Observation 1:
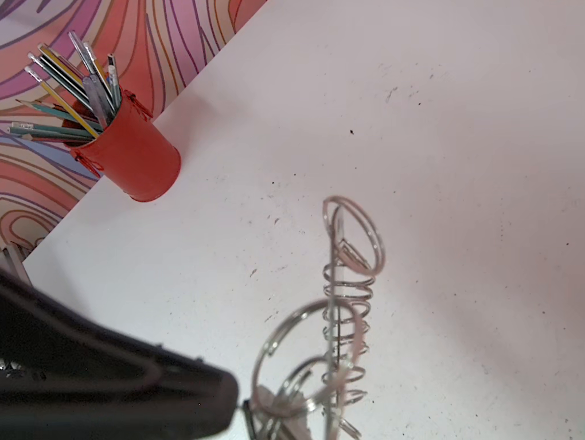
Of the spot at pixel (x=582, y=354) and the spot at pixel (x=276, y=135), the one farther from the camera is the spot at pixel (x=276, y=135).
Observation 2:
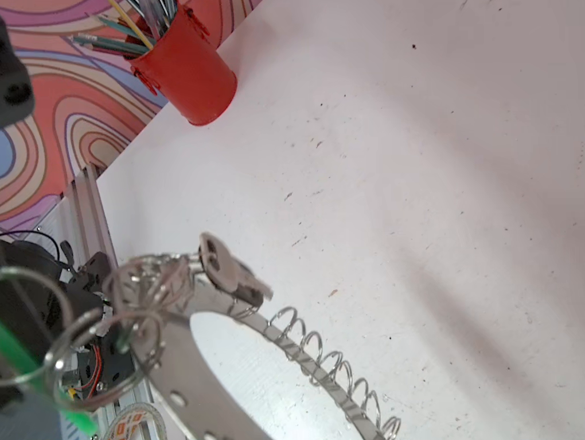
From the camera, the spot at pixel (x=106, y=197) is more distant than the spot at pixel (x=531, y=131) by 30.0 centimetres.
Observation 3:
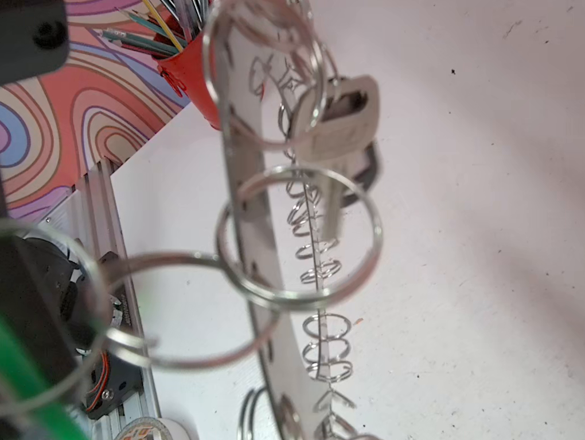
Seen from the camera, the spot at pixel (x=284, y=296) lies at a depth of 7.4 centimetres.
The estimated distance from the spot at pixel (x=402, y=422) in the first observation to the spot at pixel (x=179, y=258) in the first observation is 31.7 centimetres.
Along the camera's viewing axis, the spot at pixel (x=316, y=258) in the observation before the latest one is 37.1 centimetres out.
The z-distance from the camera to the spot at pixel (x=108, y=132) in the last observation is 65.9 centimetres.
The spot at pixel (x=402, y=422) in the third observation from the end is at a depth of 31.5 centimetres.
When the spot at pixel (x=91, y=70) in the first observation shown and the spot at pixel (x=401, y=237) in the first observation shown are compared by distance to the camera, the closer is the spot at pixel (x=401, y=237) in the first observation shown.
